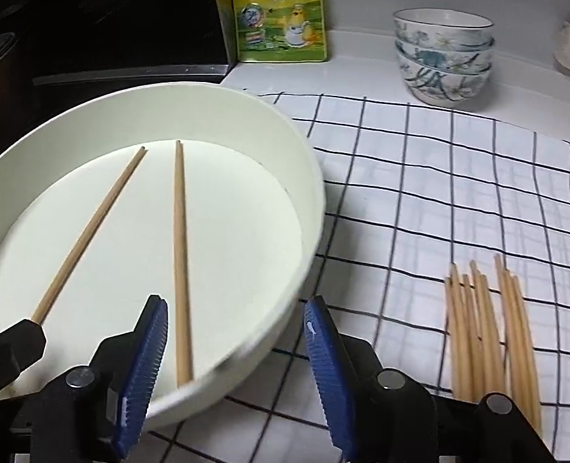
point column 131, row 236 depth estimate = 26 cm
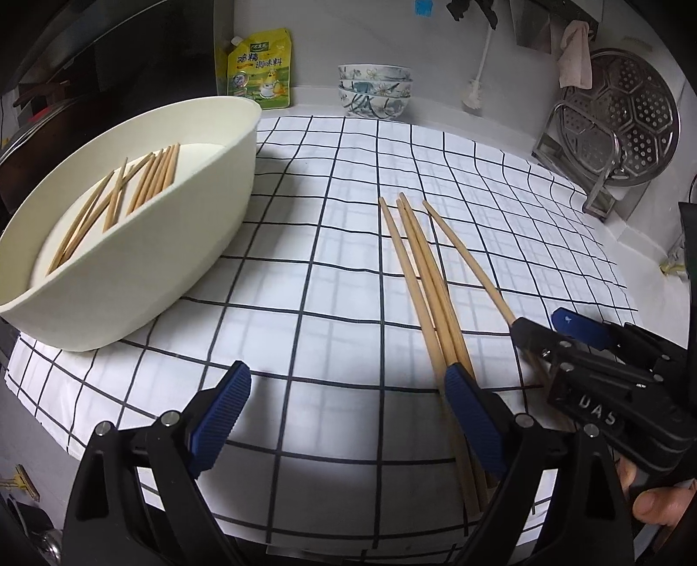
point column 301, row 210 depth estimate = 21 cm
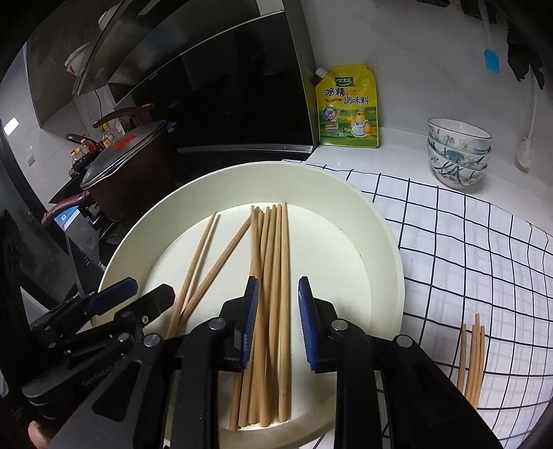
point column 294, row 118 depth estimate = 38 cm
